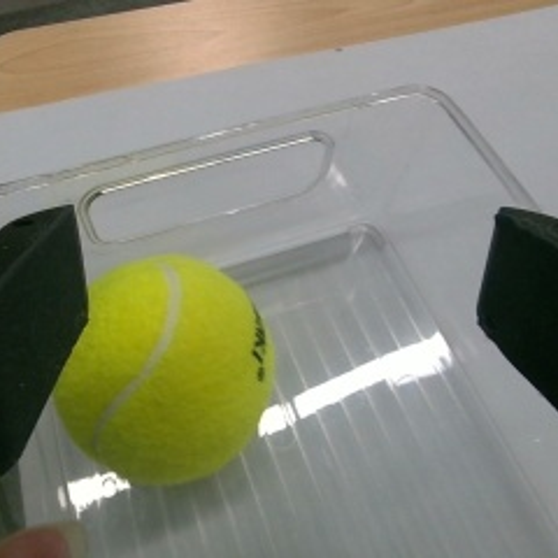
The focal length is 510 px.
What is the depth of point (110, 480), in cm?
17.4
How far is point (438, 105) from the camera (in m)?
0.163
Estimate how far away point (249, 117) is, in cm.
26.0
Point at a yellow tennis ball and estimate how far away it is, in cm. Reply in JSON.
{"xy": [166, 368], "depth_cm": 13.0}
